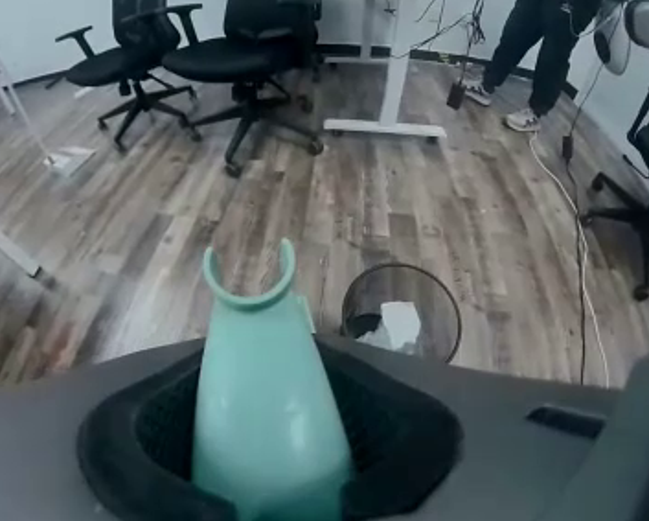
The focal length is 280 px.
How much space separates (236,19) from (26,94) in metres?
3.15

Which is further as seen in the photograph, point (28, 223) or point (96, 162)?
point (96, 162)

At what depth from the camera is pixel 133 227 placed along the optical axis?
92.3 centimetres

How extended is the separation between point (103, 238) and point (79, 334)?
39.8 centimetres

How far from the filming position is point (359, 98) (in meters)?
1.50

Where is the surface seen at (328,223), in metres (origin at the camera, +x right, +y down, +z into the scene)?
(0.015, -0.130, 0.998)

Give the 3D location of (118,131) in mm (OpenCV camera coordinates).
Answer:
(-1082, -658, 1098)

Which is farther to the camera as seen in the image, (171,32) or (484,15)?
(484,15)

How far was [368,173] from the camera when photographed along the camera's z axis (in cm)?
115.0

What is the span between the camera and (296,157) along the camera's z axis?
1180 mm

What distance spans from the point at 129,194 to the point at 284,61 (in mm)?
878

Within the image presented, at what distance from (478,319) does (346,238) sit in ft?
1.63

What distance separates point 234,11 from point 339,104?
76.8cm

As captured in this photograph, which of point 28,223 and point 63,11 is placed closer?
point 28,223

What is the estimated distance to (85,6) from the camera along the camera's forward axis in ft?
4.17

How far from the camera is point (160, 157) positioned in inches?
45.00

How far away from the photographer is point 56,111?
1426 mm

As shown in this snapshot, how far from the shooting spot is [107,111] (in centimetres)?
139.8

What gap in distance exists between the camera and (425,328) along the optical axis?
27.37 inches

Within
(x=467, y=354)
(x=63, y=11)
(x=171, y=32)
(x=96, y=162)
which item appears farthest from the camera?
(x=63, y=11)

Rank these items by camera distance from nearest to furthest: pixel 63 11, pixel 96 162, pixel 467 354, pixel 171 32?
1. pixel 467 354
2. pixel 171 32
3. pixel 96 162
4. pixel 63 11

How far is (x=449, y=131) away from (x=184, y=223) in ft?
4.57

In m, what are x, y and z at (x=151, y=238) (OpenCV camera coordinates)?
(-0.641, -0.063, 0.908)
